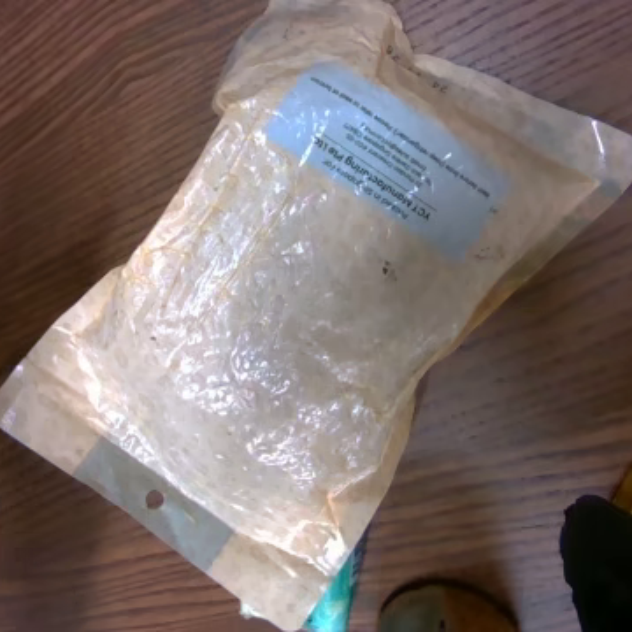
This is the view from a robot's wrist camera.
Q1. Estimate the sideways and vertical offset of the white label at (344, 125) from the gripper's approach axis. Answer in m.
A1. 0.016 meters to the right; 0.050 meters up.

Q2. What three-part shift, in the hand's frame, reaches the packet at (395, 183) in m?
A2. 0.034 meters to the right; 0.033 meters up; 0.116 meters forward.

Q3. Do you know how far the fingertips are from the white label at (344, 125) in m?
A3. 0.130 meters.

